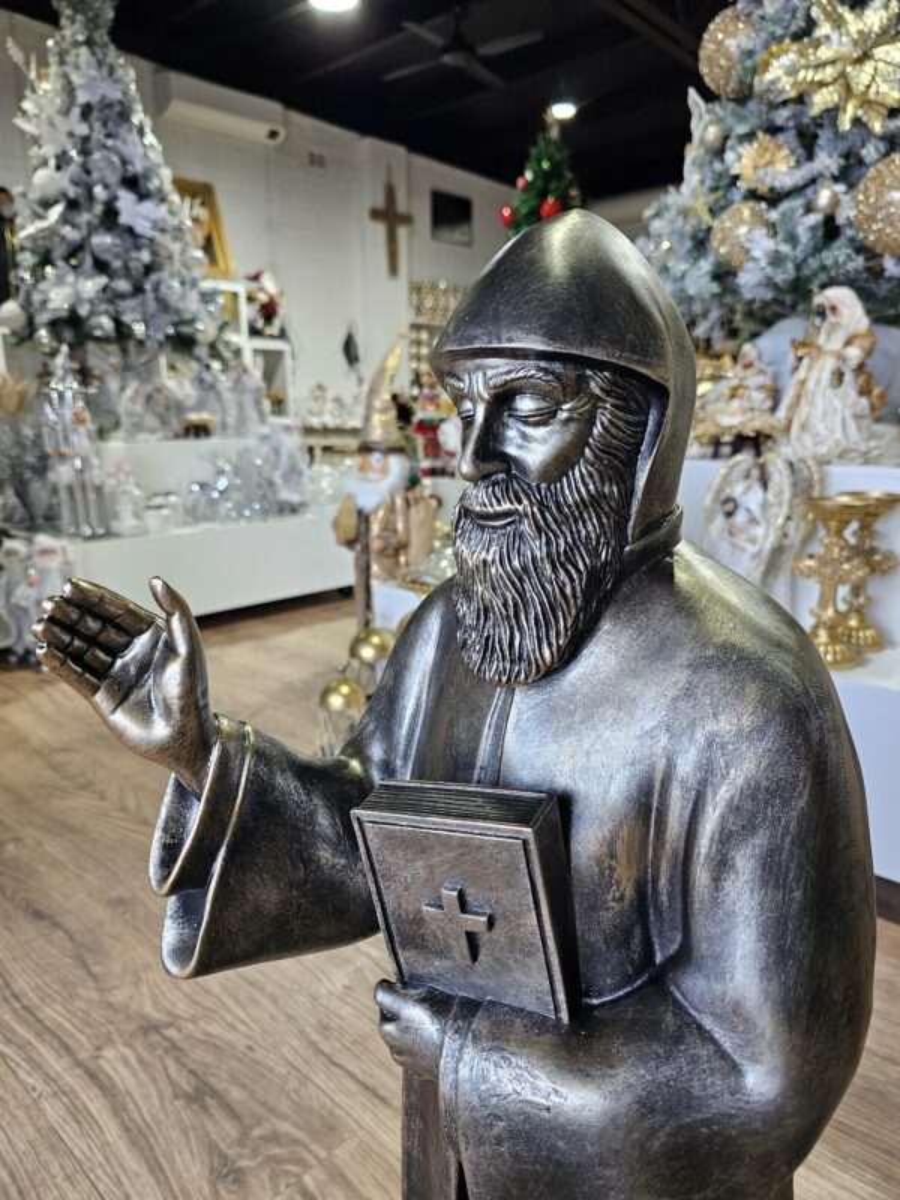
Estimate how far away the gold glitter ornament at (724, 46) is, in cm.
249.0
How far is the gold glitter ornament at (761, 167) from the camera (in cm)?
244.3
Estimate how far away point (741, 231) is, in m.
2.467
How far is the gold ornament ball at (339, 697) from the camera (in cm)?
221.1
